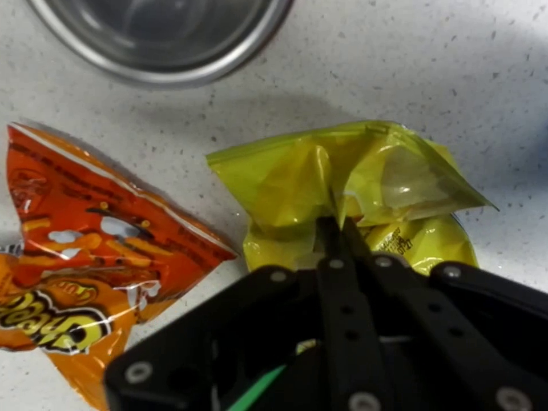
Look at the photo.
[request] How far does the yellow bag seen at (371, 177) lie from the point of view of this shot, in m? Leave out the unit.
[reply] 0.163
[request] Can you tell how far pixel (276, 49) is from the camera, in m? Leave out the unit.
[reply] 0.178
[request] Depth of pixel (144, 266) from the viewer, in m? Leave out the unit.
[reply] 0.183
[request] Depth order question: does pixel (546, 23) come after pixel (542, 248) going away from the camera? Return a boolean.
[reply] false
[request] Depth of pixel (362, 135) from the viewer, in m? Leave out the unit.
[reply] 0.164
